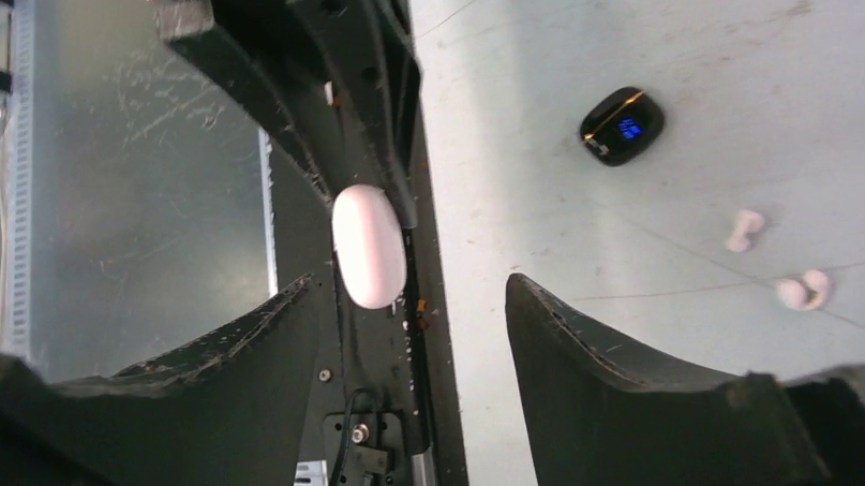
(1) The white earbud at (749, 220) sits on which side of the fingers, left or right?
Solution: right
(2) The white earbud at (749, 220): how far in front of the fingers, along the direction the hand points (millimetres)?
Solution: 103 mm
